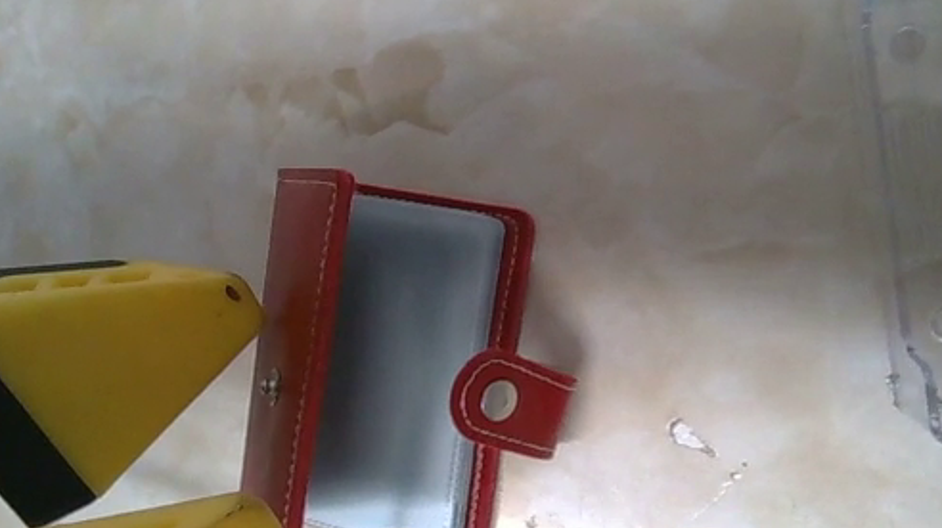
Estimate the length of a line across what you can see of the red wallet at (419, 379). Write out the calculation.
Physical size: about 7.7 cm
Endpoints: (260, 345), (563, 411)
Size in pixels = sqrt((563 - 260)^2 + (411 - 345)^2) = 310 px
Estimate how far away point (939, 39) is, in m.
0.160
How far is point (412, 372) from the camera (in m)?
0.212
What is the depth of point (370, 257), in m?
0.217
